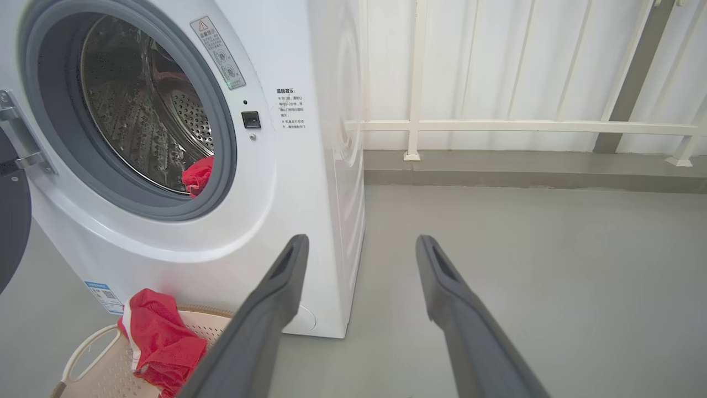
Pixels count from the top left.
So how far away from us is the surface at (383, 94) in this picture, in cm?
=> Around 116.9 cm.
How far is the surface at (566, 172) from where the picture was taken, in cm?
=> Around 105.7 cm.
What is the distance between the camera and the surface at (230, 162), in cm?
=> Around 38.5 cm.
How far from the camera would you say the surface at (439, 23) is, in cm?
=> Around 102.1 cm.
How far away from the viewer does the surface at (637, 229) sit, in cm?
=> Around 83.5 cm.
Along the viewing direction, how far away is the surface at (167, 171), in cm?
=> Around 68.1 cm.
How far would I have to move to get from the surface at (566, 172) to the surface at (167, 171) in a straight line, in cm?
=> Around 137.9 cm.
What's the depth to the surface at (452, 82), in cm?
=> Around 111.5 cm.
